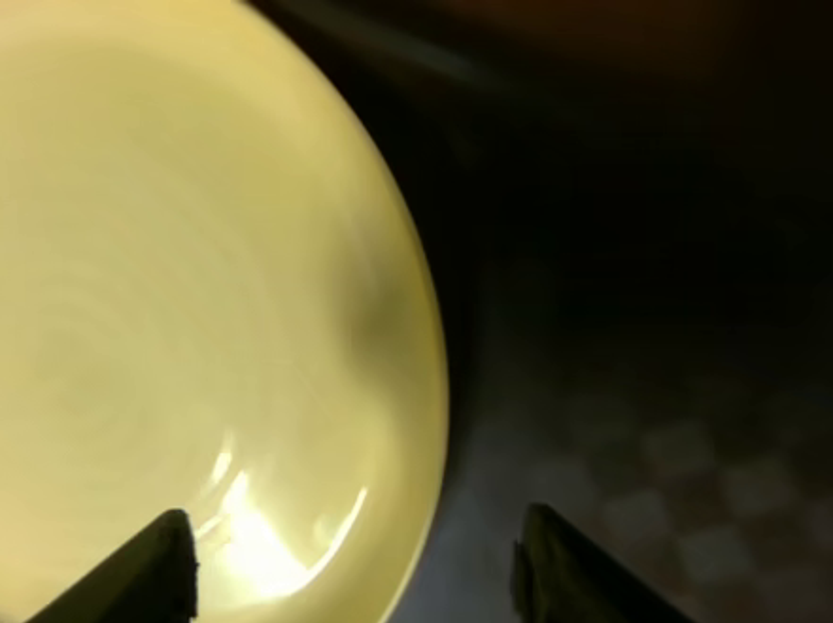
* **move to the yellow plate at x=93, y=323 in tool frame:** 6.4 centimetres to the left, 1.0 centimetres up, 6.9 centimetres forward
